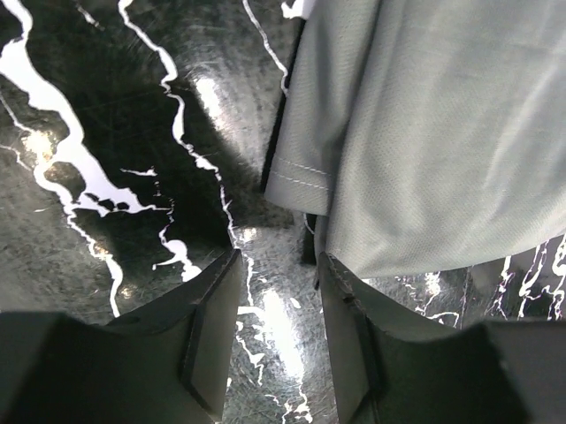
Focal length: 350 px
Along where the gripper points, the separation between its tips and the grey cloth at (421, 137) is 33 millimetres.
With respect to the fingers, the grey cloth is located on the right.
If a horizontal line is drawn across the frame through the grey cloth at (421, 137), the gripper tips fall below it.
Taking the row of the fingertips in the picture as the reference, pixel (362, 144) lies above it.
